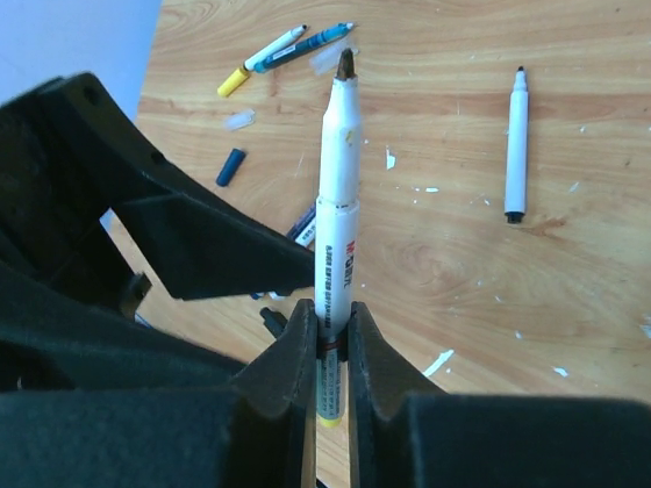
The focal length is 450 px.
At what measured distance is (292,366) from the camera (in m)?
0.091

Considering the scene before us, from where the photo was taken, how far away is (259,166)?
41.3 cm

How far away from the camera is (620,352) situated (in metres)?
0.195

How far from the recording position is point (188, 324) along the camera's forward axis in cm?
46.3

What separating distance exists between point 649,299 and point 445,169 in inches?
5.03

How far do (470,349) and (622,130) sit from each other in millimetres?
132

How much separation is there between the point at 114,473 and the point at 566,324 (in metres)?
0.226

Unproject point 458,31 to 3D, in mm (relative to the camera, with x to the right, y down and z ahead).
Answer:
(83, -133, 281)

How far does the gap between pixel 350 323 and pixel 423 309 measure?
0.158 metres

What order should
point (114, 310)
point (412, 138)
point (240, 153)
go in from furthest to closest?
1. point (240, 153)
2. point (412, 138)
3. point (114, 310)

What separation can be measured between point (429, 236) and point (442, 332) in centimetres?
5.8

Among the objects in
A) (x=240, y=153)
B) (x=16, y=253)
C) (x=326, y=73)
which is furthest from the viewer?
(x=240, y=153)

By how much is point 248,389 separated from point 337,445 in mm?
252

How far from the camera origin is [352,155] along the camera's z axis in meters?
0.093

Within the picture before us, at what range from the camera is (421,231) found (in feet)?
0.917

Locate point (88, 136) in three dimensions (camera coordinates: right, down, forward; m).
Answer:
(-0.084, -0.038, 0.163)

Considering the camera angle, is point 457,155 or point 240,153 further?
point 240,153

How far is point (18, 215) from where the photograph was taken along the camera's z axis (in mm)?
144

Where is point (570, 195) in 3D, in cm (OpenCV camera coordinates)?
(12.1, -2.4, 22.0)

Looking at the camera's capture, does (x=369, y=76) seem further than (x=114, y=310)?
Yes

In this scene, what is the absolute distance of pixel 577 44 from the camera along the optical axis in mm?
228

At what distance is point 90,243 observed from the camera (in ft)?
0.570

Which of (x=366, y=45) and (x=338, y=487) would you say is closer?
(x=338, y=487)
